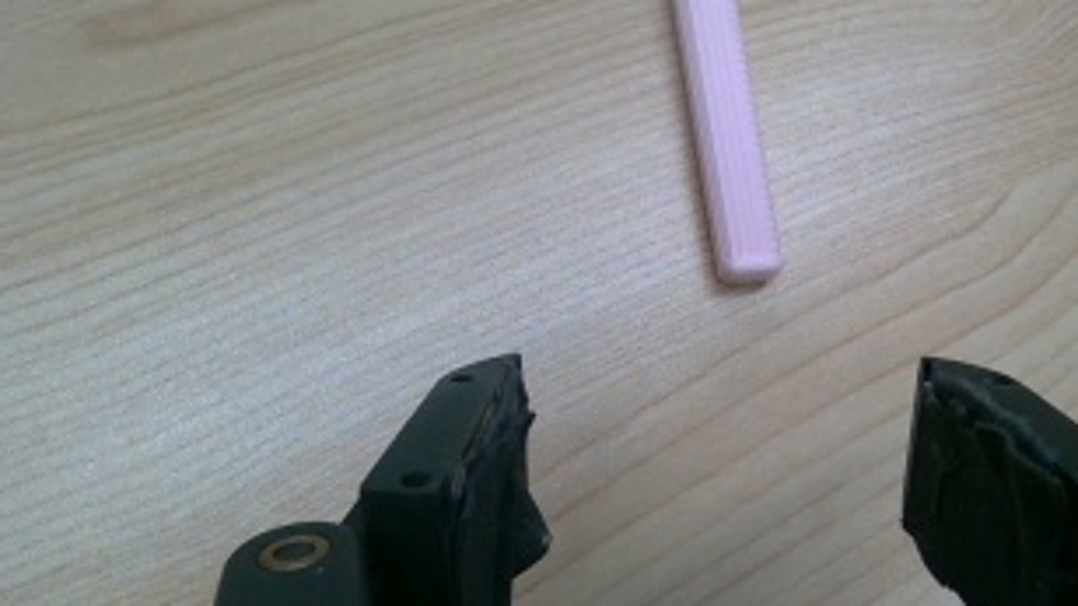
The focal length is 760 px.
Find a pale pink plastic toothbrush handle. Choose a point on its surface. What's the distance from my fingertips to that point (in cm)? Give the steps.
Where the fingertips would meet: at (712, 416), depth ≈ 11.2 cm
Pale pink plastic toothbrush handle: at (708, 26), depth ≈ 14.5 cm
Forward = object depth - fingertip depth = 14.5 - 11.2 = 3.3 cm
Right of the fingertips ≈ 0.2 cm
Down from the fingertips ≈ -7.4 cm
Total distance = √(forward² + right² + down²) = √(3.3² + 0.2² + (-7.4)²) = 8.1 cm
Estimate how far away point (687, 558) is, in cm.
13.7
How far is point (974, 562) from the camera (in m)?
0.09
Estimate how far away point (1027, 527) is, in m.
0.08
